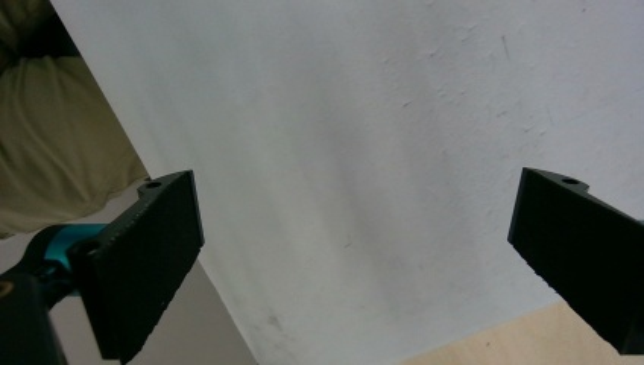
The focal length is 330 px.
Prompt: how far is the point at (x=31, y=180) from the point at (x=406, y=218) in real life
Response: 0.369 metres

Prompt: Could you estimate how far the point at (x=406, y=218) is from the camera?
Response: 0.220 metres

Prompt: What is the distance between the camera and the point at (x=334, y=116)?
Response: 0.206 metres

